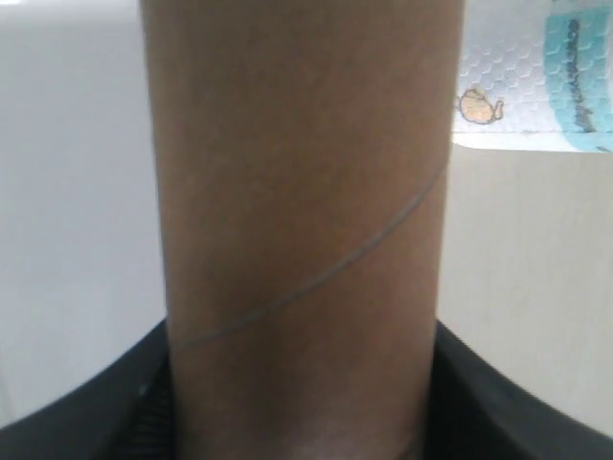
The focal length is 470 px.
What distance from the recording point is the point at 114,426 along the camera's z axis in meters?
0.07

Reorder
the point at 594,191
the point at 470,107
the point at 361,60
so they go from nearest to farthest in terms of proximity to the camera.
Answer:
the point at 361,60 < the point at 470,107 < the point at 594,191

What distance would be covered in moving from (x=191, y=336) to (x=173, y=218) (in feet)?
0.07

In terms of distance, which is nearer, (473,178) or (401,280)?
(401,280)

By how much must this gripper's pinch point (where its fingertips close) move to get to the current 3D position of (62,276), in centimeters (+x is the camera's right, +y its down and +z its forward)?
(-8.0, -1.0, 3.8)

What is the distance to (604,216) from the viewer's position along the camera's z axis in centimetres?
32.9

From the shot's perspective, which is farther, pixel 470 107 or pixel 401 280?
pixel 470 107

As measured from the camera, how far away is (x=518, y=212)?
278mm

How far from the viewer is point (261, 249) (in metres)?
0.07

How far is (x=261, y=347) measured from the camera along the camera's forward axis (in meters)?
0.07

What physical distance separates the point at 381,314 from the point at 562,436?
0.094 ft

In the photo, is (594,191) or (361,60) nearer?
(361,60)

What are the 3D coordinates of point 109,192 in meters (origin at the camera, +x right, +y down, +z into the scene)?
(-0.066, -0.006, 0.161)

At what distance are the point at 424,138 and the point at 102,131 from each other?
12.2cm

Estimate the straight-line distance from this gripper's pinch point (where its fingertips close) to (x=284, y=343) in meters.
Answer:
0.05

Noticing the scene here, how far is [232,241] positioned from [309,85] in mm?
24

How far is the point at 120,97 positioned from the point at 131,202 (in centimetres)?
3.6

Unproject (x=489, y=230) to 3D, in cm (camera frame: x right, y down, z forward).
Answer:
(10.4, 1.1, 26.7)

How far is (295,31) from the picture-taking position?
0.06 m

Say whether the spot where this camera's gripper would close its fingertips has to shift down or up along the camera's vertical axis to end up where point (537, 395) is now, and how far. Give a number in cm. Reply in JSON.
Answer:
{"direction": "down", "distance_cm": 9.2}

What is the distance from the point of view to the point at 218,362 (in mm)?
75

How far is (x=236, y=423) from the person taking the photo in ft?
0.25

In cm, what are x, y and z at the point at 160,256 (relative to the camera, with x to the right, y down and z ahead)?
(-5.3, 1.7, 17.3)

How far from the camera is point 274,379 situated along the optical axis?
2.85 inches

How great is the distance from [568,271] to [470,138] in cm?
15.2

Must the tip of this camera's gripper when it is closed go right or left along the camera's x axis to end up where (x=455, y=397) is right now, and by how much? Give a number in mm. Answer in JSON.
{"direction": "right", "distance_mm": 26}

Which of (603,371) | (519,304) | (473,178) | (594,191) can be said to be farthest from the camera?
(603,371)
